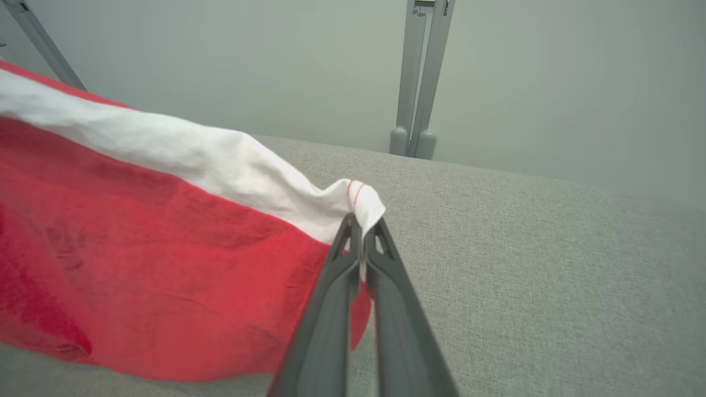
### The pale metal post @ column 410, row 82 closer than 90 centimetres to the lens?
Yes.

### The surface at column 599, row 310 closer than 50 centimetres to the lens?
Yes.

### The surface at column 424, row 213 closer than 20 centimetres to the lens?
No.

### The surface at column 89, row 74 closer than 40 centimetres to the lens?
No.

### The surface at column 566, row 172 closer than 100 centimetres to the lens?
Yes.

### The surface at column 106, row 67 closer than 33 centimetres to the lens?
No.

